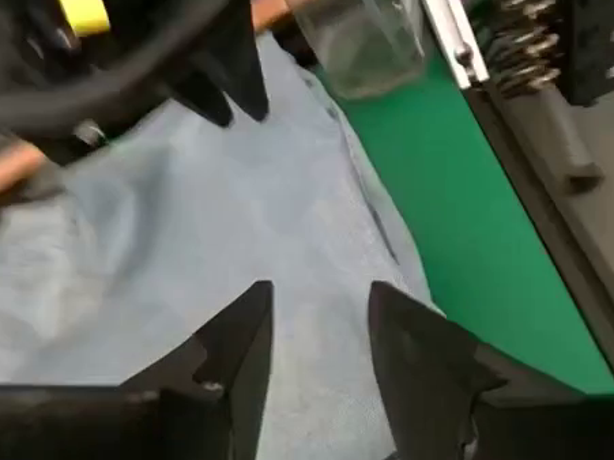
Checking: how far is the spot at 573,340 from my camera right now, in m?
It's 0.206 m away.

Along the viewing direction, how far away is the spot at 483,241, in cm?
Somewhere near 24.8 cm.

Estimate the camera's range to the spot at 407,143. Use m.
The depth is 0.305 m.

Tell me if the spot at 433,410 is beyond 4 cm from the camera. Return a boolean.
True

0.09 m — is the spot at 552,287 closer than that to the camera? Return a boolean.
False

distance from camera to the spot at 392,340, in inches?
Somewhere near 3.9 in.

